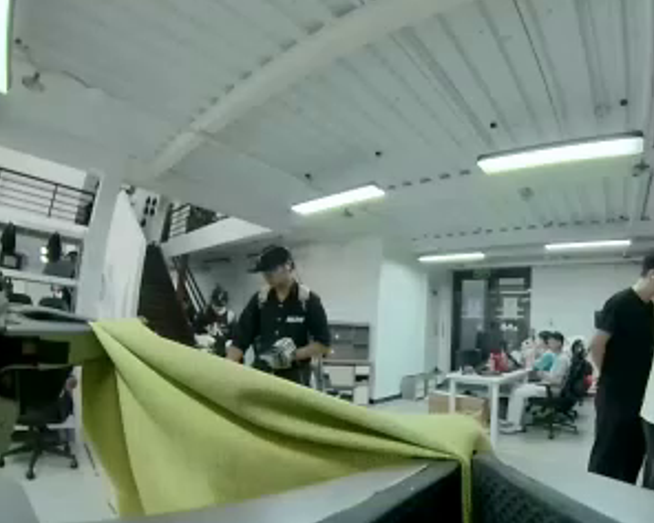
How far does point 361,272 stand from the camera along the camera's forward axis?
549.1cm

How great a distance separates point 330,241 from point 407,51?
433.8 cm

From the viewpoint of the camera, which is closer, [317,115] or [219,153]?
[317,115]

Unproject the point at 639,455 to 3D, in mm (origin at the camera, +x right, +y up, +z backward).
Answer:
(1539, -1054, -1034)

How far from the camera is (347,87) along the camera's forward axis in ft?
7.607

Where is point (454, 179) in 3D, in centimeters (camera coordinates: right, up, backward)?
(125.9, 88.1, -327.6)

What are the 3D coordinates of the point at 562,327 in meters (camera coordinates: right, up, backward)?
(3.432, -0.985, -4.043)

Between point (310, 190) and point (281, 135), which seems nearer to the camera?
point (281, 135)

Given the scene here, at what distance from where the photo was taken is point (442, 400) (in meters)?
3.289

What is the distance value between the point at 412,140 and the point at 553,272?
3347 mm

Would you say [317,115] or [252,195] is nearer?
[317,115]

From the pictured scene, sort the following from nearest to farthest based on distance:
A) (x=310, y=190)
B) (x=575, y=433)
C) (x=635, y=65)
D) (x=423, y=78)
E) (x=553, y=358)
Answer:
1. (x=635, y=65)
2. (x=423, y=78)
3. (x=575, y=433)
4. (x=553, y=358)
5. (x=310, y=190)

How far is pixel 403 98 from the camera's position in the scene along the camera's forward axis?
229.5cm

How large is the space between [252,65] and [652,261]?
277.0 centimetres

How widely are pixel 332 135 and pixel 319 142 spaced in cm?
19.4

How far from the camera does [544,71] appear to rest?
5.360 feet

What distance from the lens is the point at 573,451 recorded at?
2.270m

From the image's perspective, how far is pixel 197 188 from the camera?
4614 mm

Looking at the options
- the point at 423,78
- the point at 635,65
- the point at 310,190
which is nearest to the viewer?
the point at 635,65

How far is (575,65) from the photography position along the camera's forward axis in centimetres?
148.3

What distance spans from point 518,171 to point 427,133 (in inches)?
38.55

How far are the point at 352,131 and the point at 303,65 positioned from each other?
0.991 meters

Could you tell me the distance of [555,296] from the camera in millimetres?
4203
